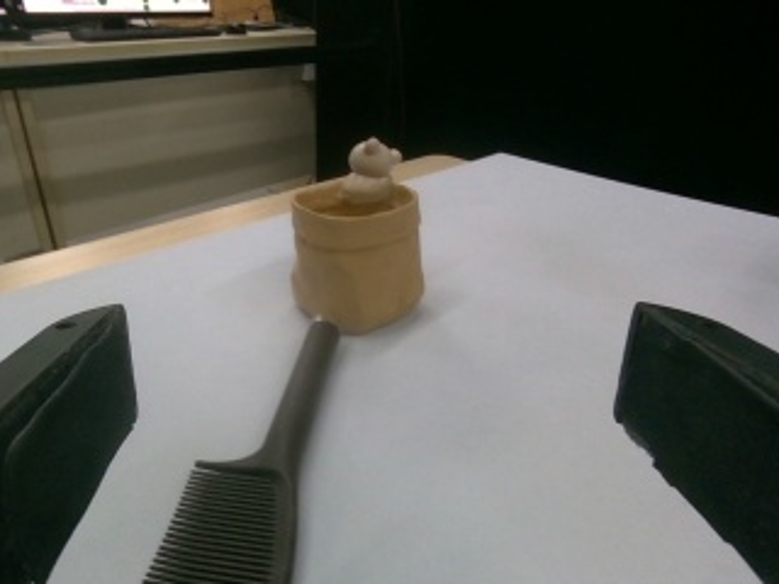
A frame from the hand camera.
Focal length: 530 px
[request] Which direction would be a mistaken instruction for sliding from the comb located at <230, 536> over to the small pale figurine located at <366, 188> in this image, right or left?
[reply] left
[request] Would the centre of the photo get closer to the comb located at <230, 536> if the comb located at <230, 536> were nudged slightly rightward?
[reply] yes
